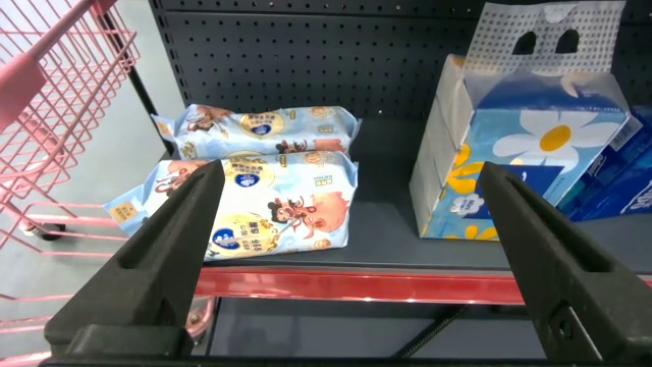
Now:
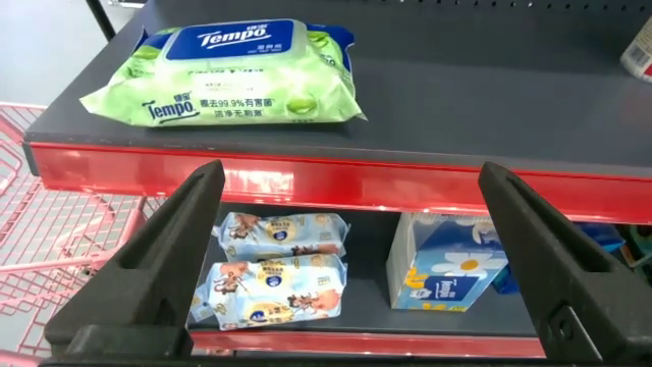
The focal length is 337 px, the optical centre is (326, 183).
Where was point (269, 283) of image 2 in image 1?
[240, 182]
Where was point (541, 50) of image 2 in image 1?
out of view
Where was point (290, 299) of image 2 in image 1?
[273, 206]
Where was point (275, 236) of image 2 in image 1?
[254, 130]
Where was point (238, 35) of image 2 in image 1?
out of view
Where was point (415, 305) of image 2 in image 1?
[454, 230]
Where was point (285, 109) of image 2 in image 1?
out of view
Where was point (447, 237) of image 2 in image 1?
[523, 88]
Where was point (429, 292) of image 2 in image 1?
[480, 201]
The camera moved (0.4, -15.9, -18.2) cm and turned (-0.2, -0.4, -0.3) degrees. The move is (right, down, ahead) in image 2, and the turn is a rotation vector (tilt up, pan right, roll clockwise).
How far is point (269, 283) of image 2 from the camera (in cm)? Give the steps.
Same point in image 1: (240, 182)
Lens distortion: small
Corrected for the turn = (240, 182) rotated by (0.2, 0.4, 0.3) degrees = (243, 180)
Parallax in y = 180 − 283 = -103 px
Pixels from centre = 180 − 183 = -3 px
Depth = (focal length × move down − pixels from centre × move ahead) / parallax = (337 × (-15.9) − (-3) × (-18.2)) / (-103) = (-5358.3 − 54.6) / (-103) = -5412.9 / (-103) = 52.6 cm
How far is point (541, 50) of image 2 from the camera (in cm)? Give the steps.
Same point in image 1: out of view, so can't triangulate
Depth ≈ 38.7 cm
